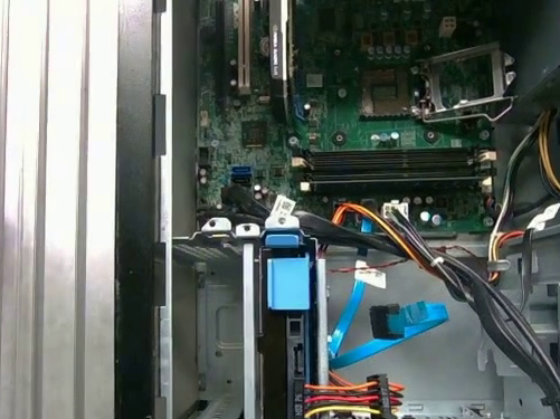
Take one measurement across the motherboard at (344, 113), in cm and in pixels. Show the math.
Physical span ≈ 23.2 cm
Opposite edges: (198, 112), (485, 115)
Span in the image = sqrt((485 - 198)^2 + (115 - 112)^2) = 287 px
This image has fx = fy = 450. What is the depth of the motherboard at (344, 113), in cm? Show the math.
Depth = focal length * physical span / span in the image = 450 * 23.2 / 287 = 36.4 cm
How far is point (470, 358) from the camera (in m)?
0.368
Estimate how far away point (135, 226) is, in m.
0.217
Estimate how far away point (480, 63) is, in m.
0.355
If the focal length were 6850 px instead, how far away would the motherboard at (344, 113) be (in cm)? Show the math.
Depth = focal length * physical span / span in the image = 6850 * 23.2 / 287 = 553.7 cm
